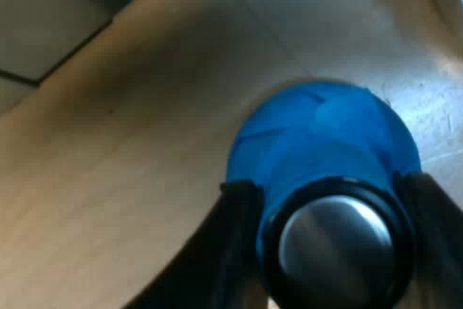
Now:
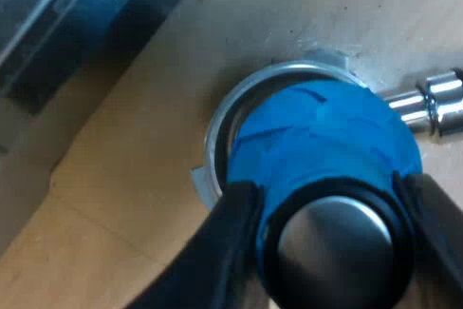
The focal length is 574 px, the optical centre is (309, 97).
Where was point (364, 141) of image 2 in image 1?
moved
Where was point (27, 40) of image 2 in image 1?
out of view
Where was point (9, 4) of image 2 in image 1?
out of view
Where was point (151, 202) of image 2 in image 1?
out of view
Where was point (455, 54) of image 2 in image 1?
out of view
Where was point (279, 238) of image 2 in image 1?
on the gripper
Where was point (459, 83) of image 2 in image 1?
out of view
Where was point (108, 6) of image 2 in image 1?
out of view
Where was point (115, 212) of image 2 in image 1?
out of view
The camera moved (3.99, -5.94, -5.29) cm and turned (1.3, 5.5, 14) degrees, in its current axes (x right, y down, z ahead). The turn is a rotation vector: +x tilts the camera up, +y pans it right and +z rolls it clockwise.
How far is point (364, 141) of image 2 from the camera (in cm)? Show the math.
Match in image 1: it moved, so can't triangulate
Depth by eye ≈ 12.4 cm
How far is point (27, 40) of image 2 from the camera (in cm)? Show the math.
Match in image 1: out of view, so can't triangulate
Depth by eye ≈ 15.0 cm
